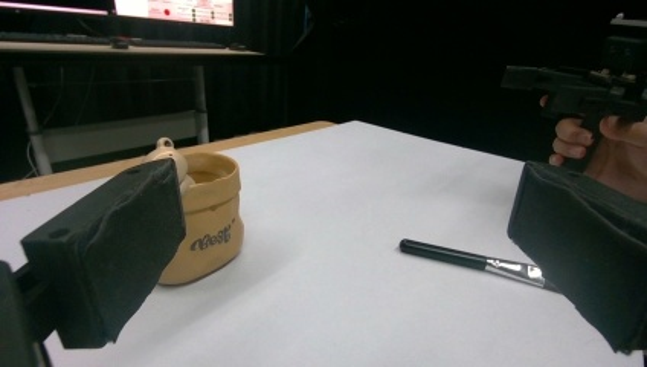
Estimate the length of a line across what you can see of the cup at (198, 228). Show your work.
Physical size ≈ 10.2 cm
Edges: (191, 153), (204, 276)
Size in the image = √((204 - 191)² + (276 - 153)²) = 124 px
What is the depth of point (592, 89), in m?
0.29
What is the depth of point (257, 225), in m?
0.33
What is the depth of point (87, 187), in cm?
37.2
